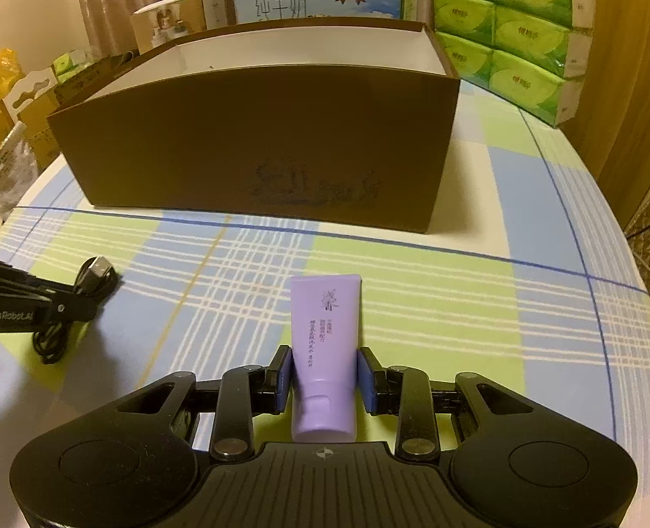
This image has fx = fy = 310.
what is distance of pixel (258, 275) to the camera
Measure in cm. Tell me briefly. In camera coordinates, pixel (258, 275) has a depth of 21 cm.
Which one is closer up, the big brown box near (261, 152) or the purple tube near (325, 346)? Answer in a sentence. Of the big brown box near (261, 152) and the purple tube near (325, 346), the one in front from the camera's view is the purple tube.
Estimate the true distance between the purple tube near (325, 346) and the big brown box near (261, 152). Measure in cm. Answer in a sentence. In the real scene, the purple tube near (325, 346) and the big brown box near (261, 152) are separated by 13 cm, point to point.
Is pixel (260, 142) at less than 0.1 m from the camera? no
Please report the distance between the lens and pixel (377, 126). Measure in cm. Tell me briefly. Measured from the camera, pixel (377, 126) is 17 cm away.
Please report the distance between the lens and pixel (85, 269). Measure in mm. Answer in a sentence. In this image, the depth of pixel (85, 269) is roughly 190 mm.
